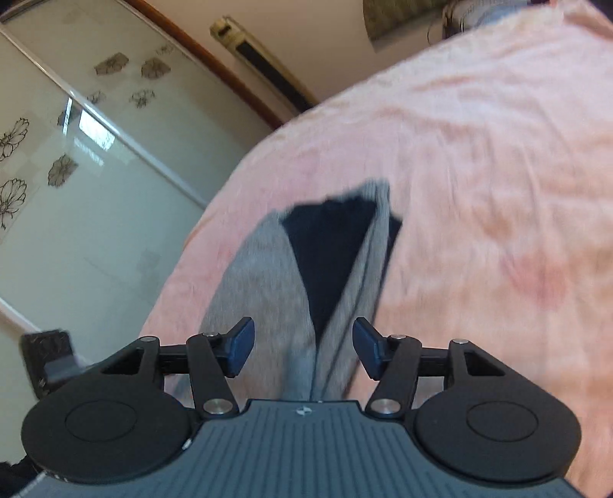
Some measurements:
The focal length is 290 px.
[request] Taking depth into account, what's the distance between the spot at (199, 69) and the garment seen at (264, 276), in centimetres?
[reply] 152.4 centimetres
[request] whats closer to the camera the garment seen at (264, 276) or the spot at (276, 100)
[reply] the garment seen at (264, 276)
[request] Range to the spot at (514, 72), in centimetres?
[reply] 23.8 centimetres
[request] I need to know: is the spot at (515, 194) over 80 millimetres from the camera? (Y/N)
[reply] Y
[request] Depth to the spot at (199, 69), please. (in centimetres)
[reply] 125.7 centimetres
